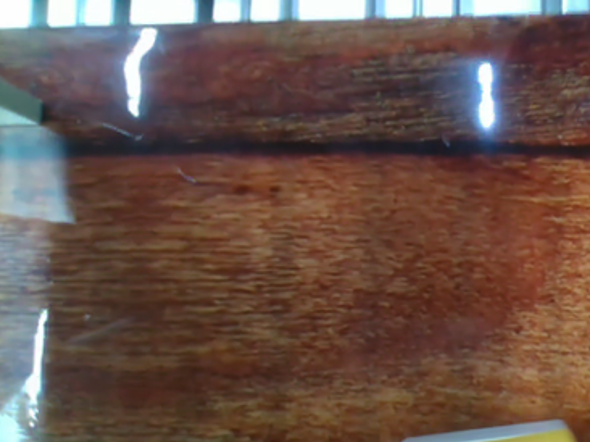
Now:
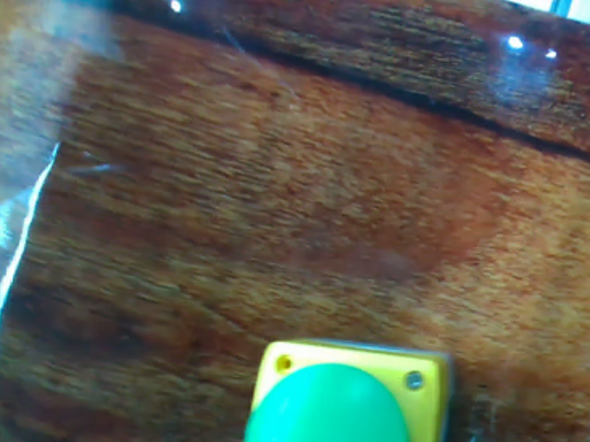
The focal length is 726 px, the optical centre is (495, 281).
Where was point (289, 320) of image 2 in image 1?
[365, 429]
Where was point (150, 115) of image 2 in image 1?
[144, 252]
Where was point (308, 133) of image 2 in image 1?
[323, 218]
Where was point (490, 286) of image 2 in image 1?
[575, 319]
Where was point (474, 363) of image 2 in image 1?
[587, 411]
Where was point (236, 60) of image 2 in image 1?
[221, 165]
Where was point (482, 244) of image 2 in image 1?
[551, 277]
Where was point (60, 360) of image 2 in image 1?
out of view
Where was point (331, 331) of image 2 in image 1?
[416, 426]
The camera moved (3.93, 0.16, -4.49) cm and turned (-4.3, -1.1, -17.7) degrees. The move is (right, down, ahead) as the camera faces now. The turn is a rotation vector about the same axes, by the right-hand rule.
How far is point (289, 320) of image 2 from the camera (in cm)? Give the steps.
In image 1: (365, 429)
Lens distortion: small
Without the rotation = (365, 429) rotated by (4.3, 1.1, 17.7) degrees = (350, 330)
Parallax in x = 350 − 289 = 61 px
Pixels from centre = 350 − 495 = -145 px
Depth = (focal length × move right − pixels from centre × move ahead) ÷ parallax = (726 × 3.93 − (-145) × (-4.49)) ÷ 61 = (2853.18 − 651.05) ÷ 61 = 2202.13 ÷ 61 = 36.1 cm
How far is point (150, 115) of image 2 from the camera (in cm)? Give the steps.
In image 1: (144, 252)
Lens distortion: small
Without the rotation = (144, 252) rotated by (4.3, 1.1, 17.7) degrees = (191, 95)
Parallax in x = 191 − 150 = 41 px
Pixels from centre = 191 − 495 = -304 px
Depth = (focal length × move right − pixels from centre × move ahead) ÷ parallax = (726 × 3.93 − (-304) × (-4.49)) ÷ 41 = (2853.18 − 1364.96) ÷ 41 = 1488.22 ÷ 41 = 36.3 cm
